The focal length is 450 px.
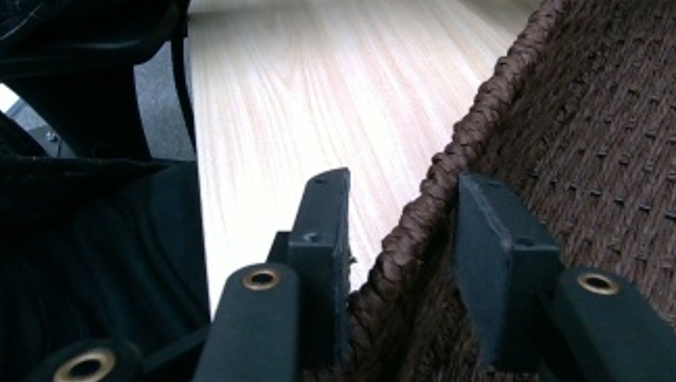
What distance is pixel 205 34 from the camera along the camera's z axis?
14.40 inches

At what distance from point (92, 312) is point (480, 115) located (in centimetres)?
26.9

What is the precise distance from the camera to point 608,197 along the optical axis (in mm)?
203

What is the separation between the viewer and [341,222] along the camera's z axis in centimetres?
8.3

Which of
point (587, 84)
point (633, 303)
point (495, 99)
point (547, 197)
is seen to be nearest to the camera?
point (633, 303)

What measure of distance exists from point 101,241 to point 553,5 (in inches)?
12.55

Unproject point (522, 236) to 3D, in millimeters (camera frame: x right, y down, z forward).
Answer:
(30, 8, 73)

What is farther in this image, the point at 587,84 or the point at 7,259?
the point at 7,259

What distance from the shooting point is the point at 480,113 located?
0.13 metres

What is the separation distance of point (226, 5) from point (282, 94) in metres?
0.13

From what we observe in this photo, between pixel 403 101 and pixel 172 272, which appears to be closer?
pixel 403 101

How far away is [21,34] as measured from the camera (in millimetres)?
309

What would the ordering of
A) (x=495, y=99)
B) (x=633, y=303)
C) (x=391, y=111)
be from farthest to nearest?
(x=391, y=111) → (x=495, y=99) → (x=633, y=303)

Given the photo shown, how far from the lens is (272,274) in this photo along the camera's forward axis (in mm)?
72

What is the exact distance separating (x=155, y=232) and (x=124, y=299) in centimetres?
5.7

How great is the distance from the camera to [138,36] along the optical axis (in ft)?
1.08

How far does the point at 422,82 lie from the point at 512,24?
84 millimetres

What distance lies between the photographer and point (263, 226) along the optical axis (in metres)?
0.25

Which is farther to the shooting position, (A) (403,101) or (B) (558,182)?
(A) (403,101)

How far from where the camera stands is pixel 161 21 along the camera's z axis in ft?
1.11

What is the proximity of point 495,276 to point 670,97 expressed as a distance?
21.9 cm

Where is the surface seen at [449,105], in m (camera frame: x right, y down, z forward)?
(0.069, -0.053, 0.276)

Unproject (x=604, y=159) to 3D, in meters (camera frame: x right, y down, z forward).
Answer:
(0.130, -0.015, 0.214)
